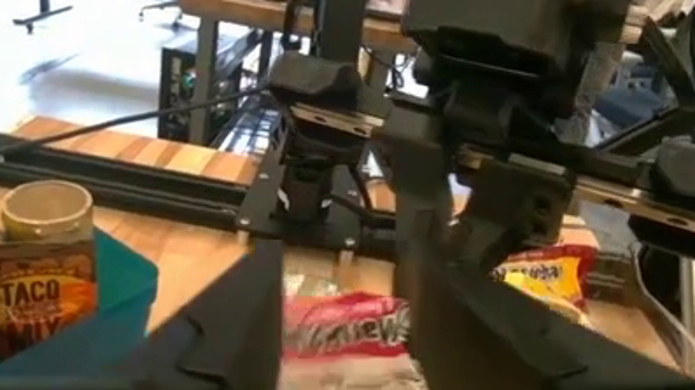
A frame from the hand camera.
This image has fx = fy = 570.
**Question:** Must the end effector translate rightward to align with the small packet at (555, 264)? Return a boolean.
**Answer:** true

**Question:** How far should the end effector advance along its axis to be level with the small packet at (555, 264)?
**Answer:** 32.3 cm

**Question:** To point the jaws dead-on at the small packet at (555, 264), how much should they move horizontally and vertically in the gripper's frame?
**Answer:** right by 20.3 cm and down by 18.4 cm

